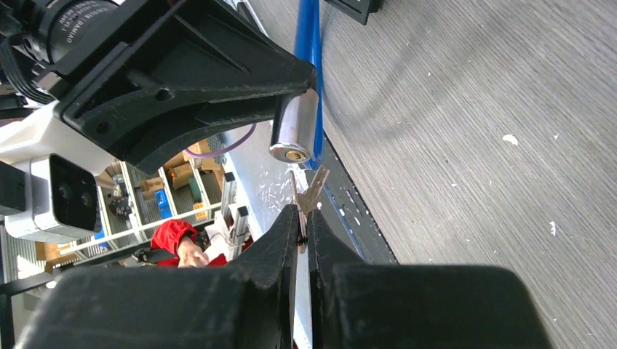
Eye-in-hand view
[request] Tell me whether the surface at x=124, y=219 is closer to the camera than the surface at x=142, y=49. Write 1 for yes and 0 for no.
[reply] 0
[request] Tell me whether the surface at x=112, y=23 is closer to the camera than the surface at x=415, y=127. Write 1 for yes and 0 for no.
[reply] 1
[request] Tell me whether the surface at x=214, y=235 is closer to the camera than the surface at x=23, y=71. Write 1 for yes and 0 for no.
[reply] 0
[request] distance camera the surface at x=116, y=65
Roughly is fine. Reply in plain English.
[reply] The z-distance from the camera to the surface at x=116, y=65 is 0.15 m.
